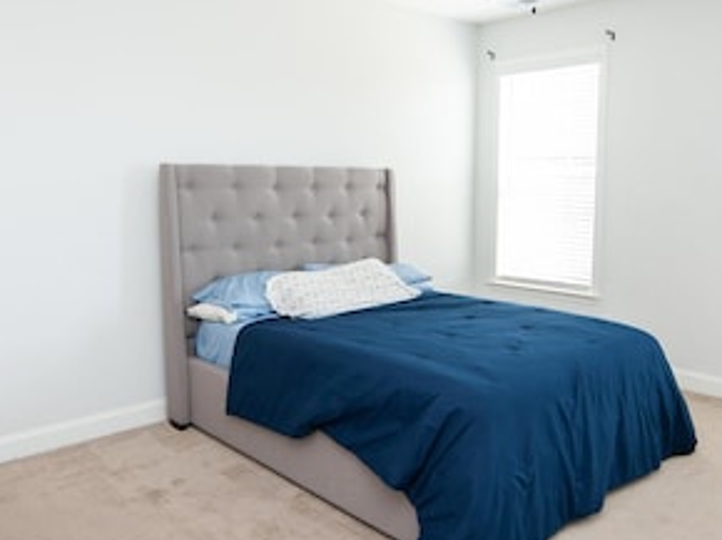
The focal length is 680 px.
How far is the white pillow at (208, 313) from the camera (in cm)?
357.9
